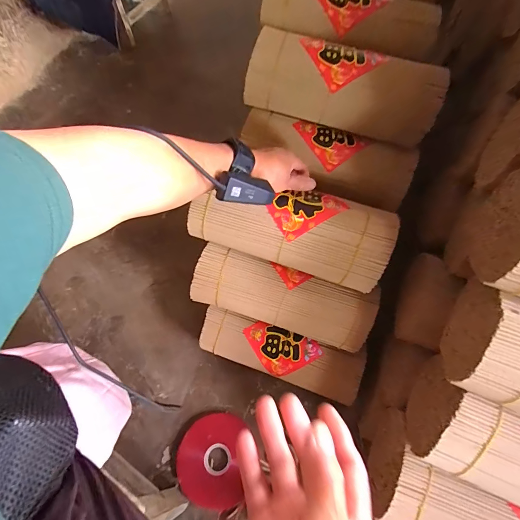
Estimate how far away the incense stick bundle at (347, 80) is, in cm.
55.0
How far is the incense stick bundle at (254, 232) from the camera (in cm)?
51.6
